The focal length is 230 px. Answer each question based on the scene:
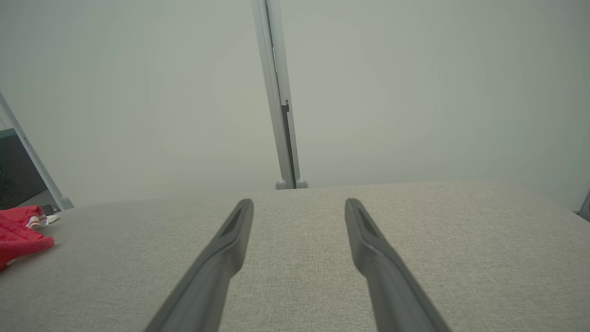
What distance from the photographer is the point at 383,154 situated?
0.72 m

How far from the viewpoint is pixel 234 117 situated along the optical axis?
72.7cm

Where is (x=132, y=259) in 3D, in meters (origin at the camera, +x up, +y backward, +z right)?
(-0.106, -0.312, -0.226)

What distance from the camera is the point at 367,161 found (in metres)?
0.74

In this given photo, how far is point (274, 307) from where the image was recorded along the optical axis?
225 millimetres

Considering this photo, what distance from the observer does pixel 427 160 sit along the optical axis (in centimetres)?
71.7

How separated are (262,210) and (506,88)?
2.421 feet

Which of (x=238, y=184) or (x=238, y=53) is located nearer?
(x=238, y=53)

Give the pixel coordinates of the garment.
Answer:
(18, 235)

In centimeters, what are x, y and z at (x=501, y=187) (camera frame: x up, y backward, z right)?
(-0.7, -39.0, 36.4)

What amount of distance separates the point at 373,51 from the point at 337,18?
4.97 inches

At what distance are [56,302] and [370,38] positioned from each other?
2.600 feet

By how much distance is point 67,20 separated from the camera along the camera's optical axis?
0.64 metres

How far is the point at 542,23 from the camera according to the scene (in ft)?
1.72

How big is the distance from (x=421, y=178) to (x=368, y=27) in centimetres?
47.7

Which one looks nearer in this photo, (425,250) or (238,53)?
(425,250)

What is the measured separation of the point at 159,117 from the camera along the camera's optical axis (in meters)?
0.75

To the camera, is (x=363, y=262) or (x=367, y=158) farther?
(x=367, y=158)
